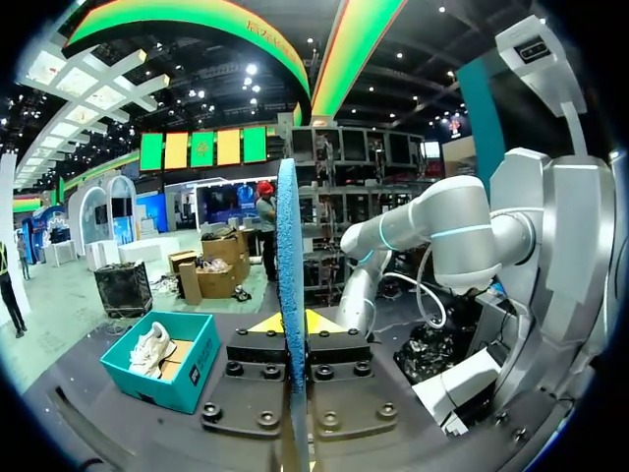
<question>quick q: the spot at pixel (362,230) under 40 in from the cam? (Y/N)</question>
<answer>Y.</answer>
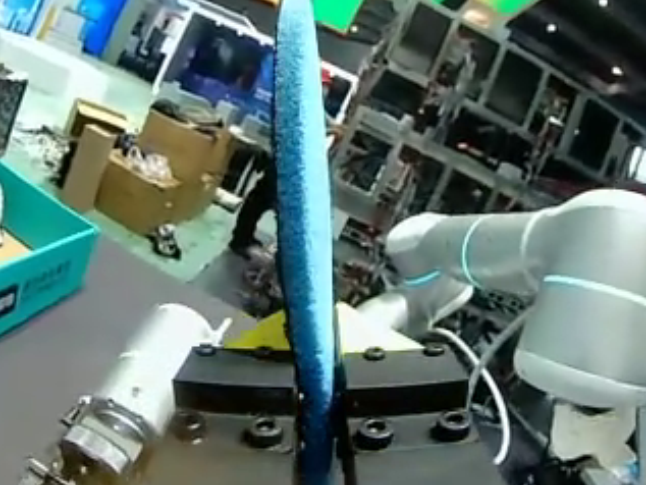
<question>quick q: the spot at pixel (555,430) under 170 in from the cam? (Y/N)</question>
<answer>Y.</answer>
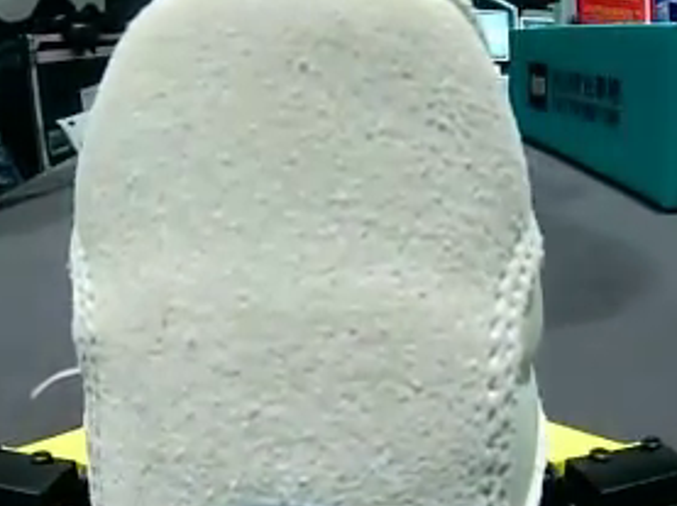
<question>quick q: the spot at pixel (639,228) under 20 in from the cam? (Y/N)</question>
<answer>Y.</answer>
